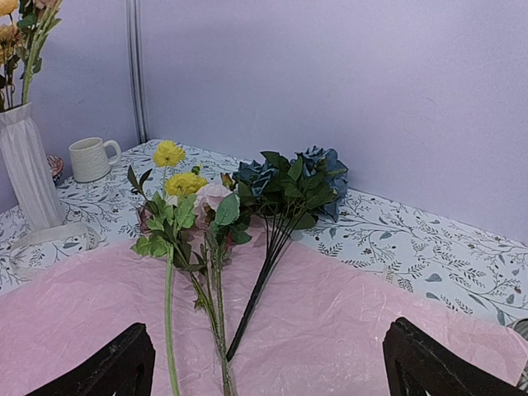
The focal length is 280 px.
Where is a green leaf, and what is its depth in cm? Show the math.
Pixel: (228, 212)
Edges: (214, 224), (238, 200)
Size in pixels = sqrt((238 - 214)^2 + (224 - 200)^2) = 34 px
Actual size: about 5.0 cm
Distance = focal length * actual size / size in pixels = 280 * 5.0 / 34 = 41.2 cm
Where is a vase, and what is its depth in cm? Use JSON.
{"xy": [35, 212], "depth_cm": 39.0}
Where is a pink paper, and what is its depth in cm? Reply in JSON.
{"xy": [323, 317], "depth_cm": 30.7}
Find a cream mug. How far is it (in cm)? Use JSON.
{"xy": [91, 162], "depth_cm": 57.7}
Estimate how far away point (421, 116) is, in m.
0.450
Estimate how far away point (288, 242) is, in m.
0.435
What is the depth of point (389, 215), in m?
0.507
